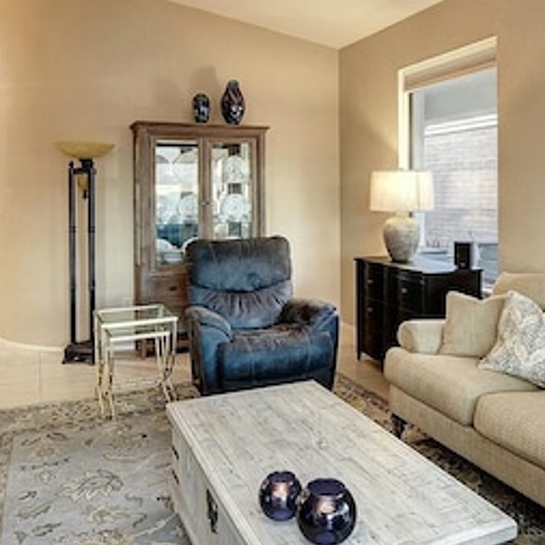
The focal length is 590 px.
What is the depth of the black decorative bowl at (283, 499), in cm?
164.5
